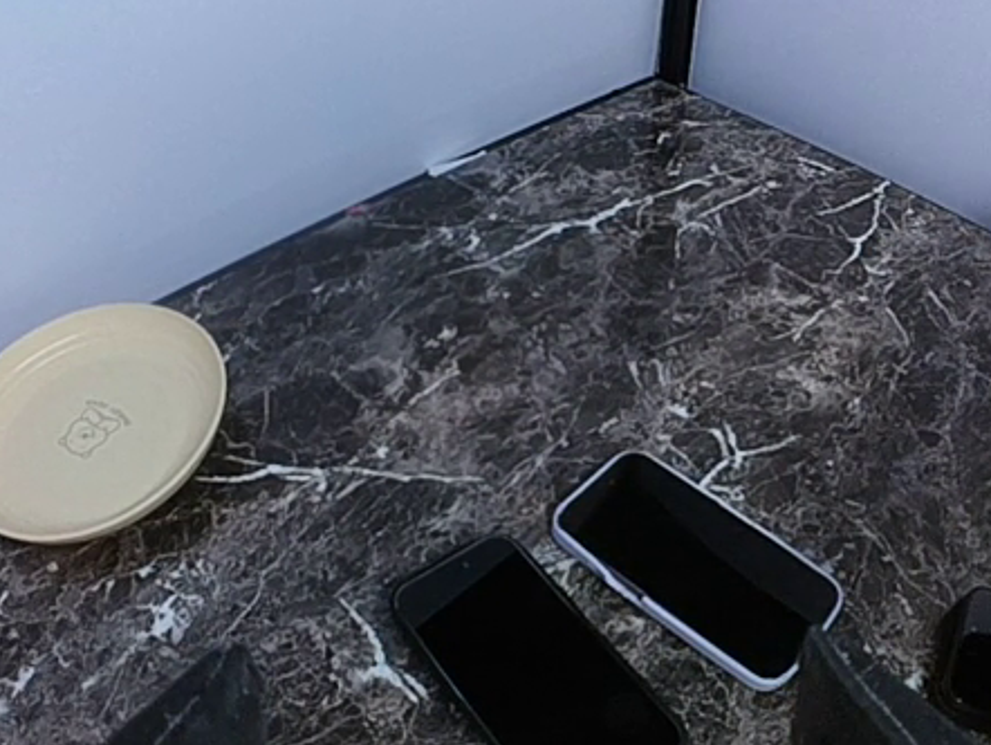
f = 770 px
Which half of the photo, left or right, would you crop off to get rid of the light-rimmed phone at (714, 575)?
Right
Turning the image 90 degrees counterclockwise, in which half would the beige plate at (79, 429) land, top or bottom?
Bottom
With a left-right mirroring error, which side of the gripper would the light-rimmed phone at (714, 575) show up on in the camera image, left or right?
Left
